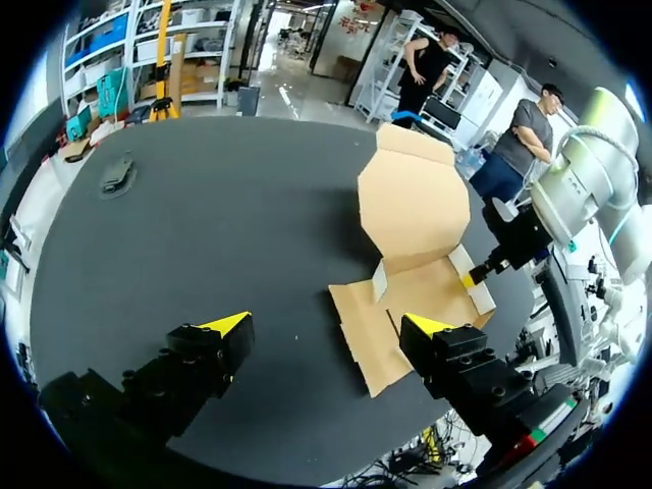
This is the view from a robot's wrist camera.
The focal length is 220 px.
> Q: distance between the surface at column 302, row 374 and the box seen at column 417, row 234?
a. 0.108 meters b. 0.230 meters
b
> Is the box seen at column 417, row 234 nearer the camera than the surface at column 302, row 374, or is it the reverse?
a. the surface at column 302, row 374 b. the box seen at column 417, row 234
a
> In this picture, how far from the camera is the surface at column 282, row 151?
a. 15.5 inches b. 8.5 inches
a
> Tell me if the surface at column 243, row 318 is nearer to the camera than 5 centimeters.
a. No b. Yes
a
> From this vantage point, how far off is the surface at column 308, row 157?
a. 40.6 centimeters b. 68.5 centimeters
a
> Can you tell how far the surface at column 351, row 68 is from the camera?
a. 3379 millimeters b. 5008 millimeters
a
